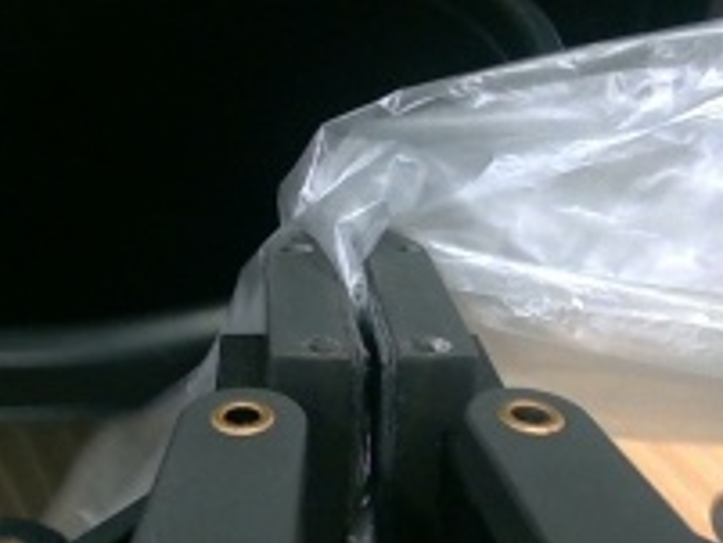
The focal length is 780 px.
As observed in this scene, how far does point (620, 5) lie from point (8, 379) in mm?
1556

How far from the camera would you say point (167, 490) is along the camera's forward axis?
6.0 centimetres

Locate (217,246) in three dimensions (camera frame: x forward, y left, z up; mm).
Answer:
(362, 68, 12)

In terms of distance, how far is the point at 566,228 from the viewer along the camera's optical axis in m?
0.127

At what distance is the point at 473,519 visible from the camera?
7.6cm

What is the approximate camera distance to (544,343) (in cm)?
11.7

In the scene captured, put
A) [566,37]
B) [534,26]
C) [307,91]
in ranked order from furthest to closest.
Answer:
[566,37], [307,91], [534,26]

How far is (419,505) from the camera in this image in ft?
0.277

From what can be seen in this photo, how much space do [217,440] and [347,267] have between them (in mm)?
42

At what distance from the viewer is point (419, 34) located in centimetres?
28.6

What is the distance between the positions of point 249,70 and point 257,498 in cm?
29.0

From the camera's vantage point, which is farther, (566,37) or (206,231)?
(566,37)

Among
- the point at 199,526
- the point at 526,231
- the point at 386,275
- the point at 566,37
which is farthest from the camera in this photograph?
the point at 566,37

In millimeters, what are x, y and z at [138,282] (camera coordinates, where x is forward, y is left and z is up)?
(365, 107, -5)

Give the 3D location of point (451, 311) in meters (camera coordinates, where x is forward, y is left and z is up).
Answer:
(0.089, -0.010, -0.004)

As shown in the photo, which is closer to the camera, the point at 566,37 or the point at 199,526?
the point at 199,526

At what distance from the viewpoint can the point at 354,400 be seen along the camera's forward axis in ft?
0.268

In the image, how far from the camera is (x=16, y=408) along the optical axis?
145 millimetres

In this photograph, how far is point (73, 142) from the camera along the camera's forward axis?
0.327 metres

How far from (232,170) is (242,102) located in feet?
0.104

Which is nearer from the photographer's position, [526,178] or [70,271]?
[526,178]

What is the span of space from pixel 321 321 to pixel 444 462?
19mm
